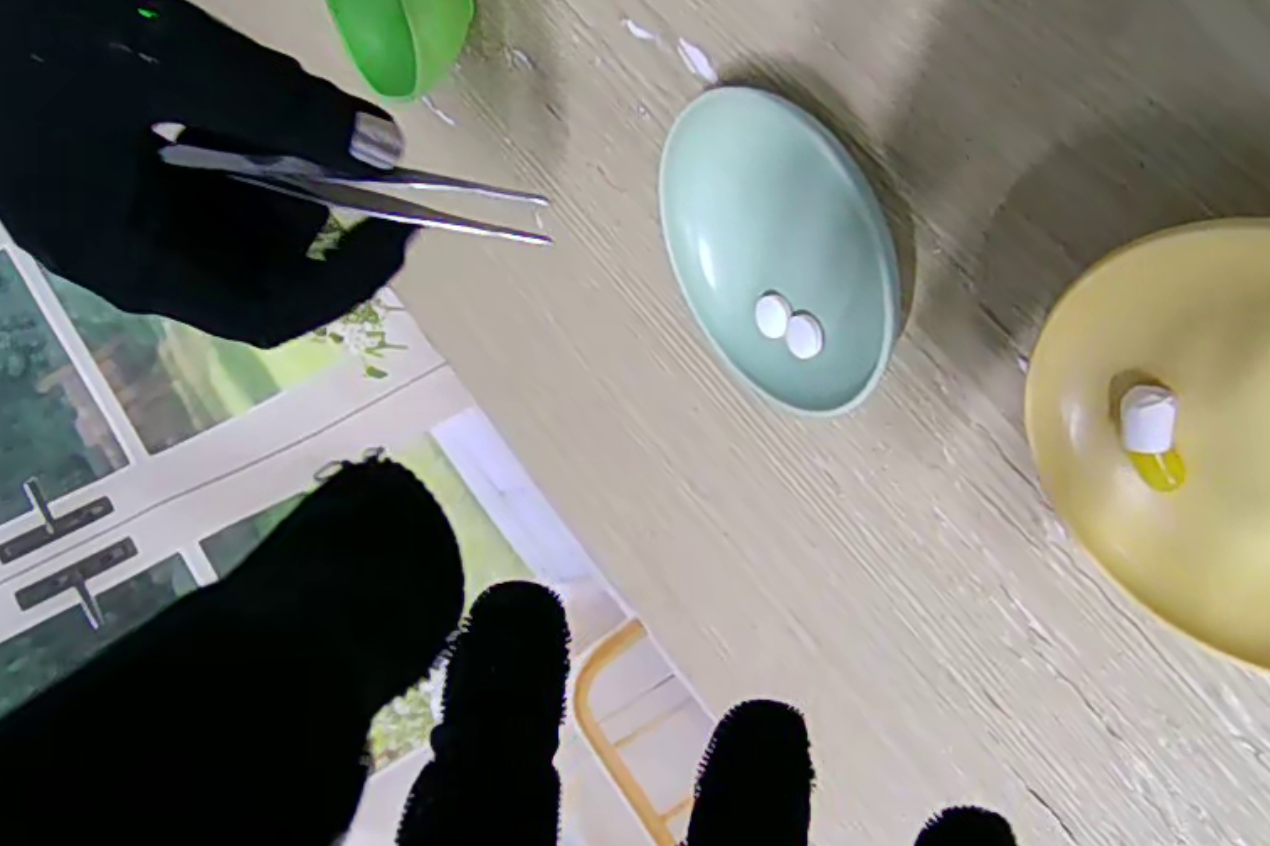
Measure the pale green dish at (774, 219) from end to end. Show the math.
Actual size: about 9.3 cm
Edges: (711, 93), (852, 407)
Apparent size = sqrt((852 - 711)^2 + (407 - 93)^2) = 344 px
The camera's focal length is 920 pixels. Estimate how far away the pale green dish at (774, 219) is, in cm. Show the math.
Depth = focal length * actual size / apparent size = 920 * 9.3 / 344 = 24.9 cm
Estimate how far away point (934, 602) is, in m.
0.277
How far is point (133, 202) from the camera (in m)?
0.232
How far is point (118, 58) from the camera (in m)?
0.212
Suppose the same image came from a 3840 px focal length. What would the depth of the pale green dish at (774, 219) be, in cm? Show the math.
Depth = focal length * actual size / apparent size = 3840 * 9.3 / 344 = 103.8 cm
